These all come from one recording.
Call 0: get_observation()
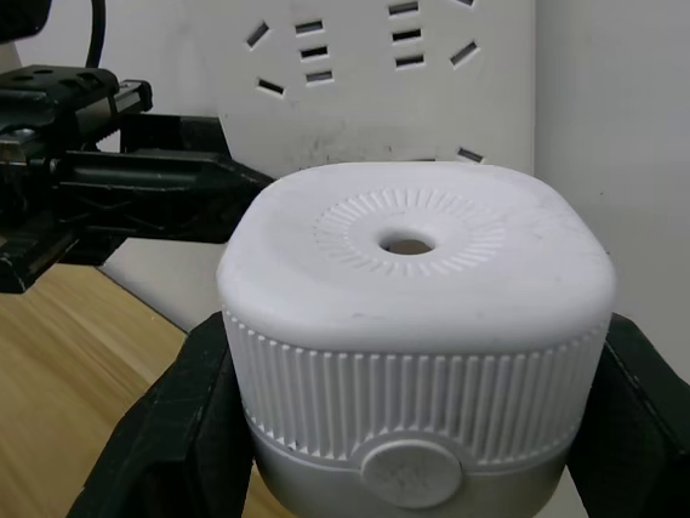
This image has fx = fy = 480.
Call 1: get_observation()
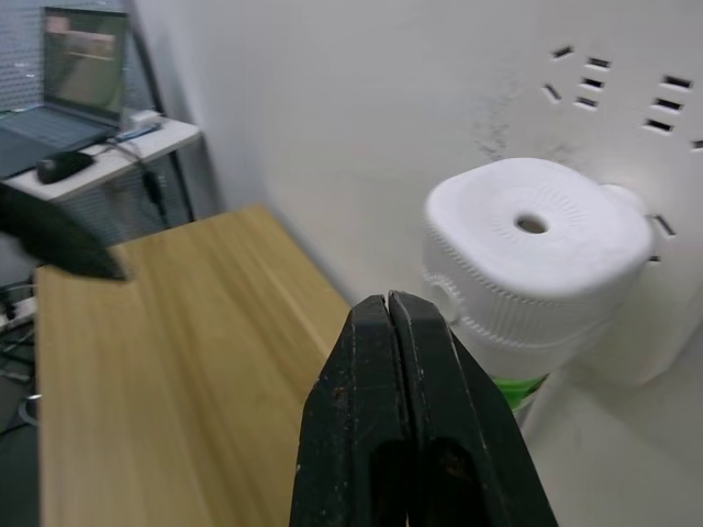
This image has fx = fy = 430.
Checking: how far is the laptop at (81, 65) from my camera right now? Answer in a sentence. The distance between the lens and the laptop at (81, 65) is 905 mm.
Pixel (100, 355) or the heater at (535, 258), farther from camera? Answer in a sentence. Of the two, pixel (100, 355) and the heater at (535, 258), the farther is pixel (100, 355).
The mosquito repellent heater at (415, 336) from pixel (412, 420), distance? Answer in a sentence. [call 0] The 3D distance between the mosquito repellent heater at (415, 336) and pixel (412, 420) comes to 12 mm.
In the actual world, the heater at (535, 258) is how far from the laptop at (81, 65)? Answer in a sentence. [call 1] Measured point to point, the heater at (535, 258) and the laptop at (81, 65) are 1099 mm apart.
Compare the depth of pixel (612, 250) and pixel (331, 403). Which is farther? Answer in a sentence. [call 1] As for pixel (612, 250) and pixel (331, 403), the farther away is pixel (612, 250).
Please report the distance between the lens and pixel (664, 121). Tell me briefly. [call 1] The camera is separated from pixel (664, 121) by 128 mm.
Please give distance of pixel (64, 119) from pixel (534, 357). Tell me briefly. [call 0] Straight-line distance, pixel (64, 119) to pixel (534, 357): 136 mm.
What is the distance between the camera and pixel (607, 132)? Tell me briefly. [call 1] The depth at pixel (607, 132) is 143 mm.
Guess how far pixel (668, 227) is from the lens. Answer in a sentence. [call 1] Relative to the camera, pixel (668, 227) sits at a depth of 134 mm.
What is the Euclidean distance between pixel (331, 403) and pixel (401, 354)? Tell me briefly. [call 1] The Euclidean distance from pixel (331, 403) to pixel (401, 354) measures 15 mm.
